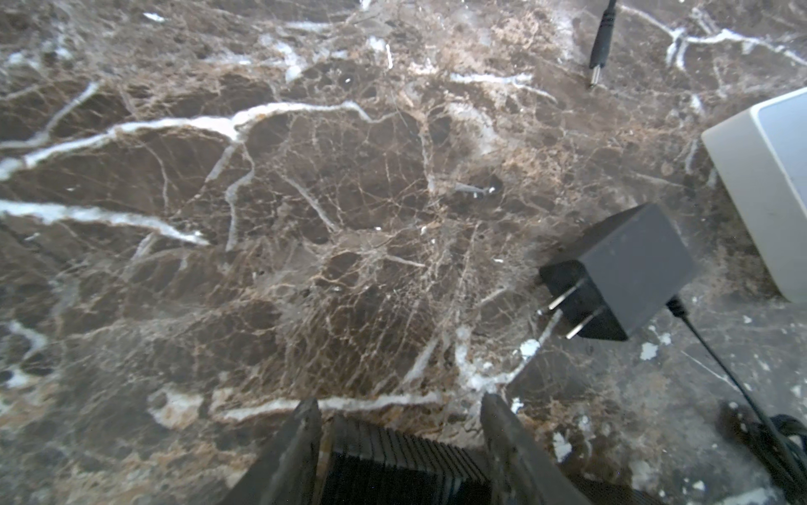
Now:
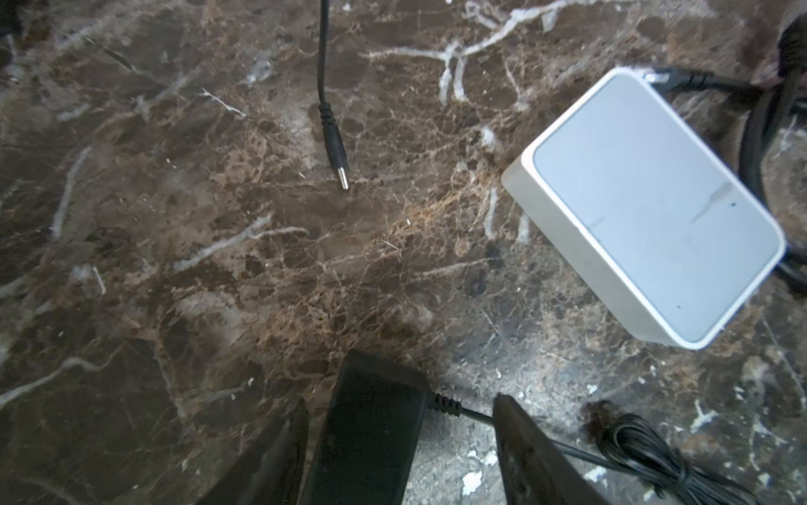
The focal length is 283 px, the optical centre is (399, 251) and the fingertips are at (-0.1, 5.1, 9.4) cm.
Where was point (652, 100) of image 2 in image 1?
out of view
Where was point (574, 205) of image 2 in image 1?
[783, 158]
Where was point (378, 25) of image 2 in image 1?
out of view
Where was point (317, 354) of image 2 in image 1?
[547, 194]
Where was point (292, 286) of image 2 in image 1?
[538, 135]
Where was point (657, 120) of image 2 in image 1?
out of view
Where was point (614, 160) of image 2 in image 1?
out of view
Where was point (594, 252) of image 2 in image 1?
[793, 201]
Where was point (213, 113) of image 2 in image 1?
out of view
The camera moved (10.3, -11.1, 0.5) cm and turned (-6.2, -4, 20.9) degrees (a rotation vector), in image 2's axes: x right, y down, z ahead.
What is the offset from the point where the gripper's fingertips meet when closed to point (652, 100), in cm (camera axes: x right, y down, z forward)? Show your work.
Match in image 1: out of view, so can't triangulate
Depth by eye ~ 12.4 cm
Right of the camera ~ 11.1 cm
Down from the camera ~ -6.2 cm
From the fingertips = (right, down, depth) - fingertips = (11.1, -6.2, 12.4) - (-0.1, 5.1, 9.4) = (11.2, -11.3, 3.0) cm
Between the fingers? no
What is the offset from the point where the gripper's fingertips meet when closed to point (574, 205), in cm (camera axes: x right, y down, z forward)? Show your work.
Match in image 1: (783, 158)
Lens distortion: small
Without the rotation = (783, 158) rotated by (6.2, 4, -20.9) degrees = (800, -52)
Disparity in y = -52 - 205 = -257 px
Pixels from centre = -52 - 251 = -303 px
Depth = (focal length * move down - pixels from centre * move ahead) / disparity = (283 * (-11.1) - (-303) * 0.5) / (-257) = (-3141.3 - (-151.5)) / (-257) = -2989.8 / (-257) = 11.6 cm
Right of the camera = (x - centre x) * depth / focal length = (574 - 399) * 11.6 / 283 = 7.2 cm
Down from the camera = (y - centre y) * depth / focal length = (205 - 251) * 11.6 / 283 = -1.9 cm
From the fingertips = (right, down, depth) - fingertips = (7.2, -1.9, 11.6) - (-0.1, 5.1, 9.4) = (7.3, -7.0, 2.2) cm
Between the fingers? no
